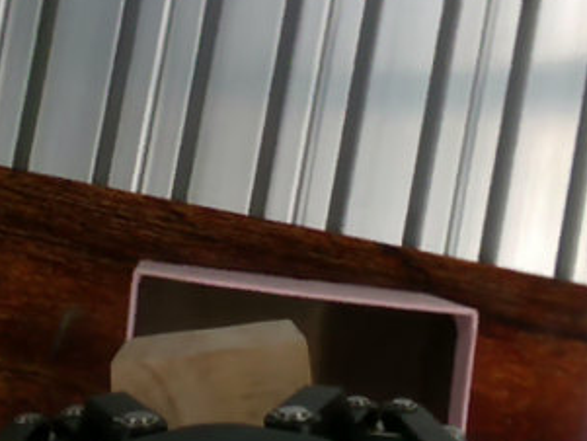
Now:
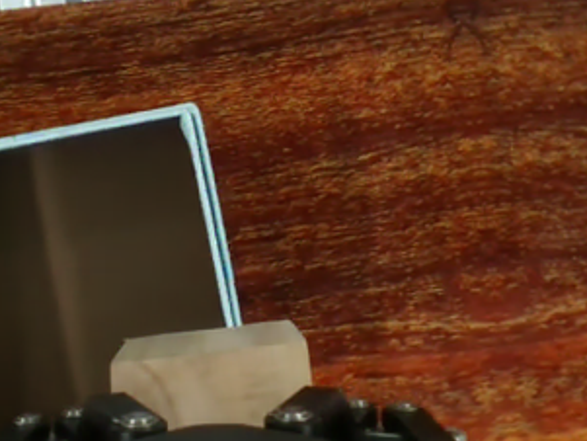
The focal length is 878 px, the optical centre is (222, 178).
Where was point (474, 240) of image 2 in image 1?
out of view
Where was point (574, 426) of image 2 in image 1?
out of view
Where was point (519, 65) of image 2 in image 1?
out of view
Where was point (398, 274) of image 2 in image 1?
out of view
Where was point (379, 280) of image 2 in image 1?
out of view
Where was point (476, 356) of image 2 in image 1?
out of view
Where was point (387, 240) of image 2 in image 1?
out of view
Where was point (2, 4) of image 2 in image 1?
out of view
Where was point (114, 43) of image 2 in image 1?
out of view
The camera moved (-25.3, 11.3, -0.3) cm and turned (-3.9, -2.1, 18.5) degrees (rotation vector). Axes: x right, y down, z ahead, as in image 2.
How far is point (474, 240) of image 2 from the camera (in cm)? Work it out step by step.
Same point in image 1: out of view, so can't triangulate
Estimated depth ≈ 44.5 cm
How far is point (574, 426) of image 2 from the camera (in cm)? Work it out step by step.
Same point in image 1: out of view, so can't triangulate
Estimated depth ≈ 45.0 cm
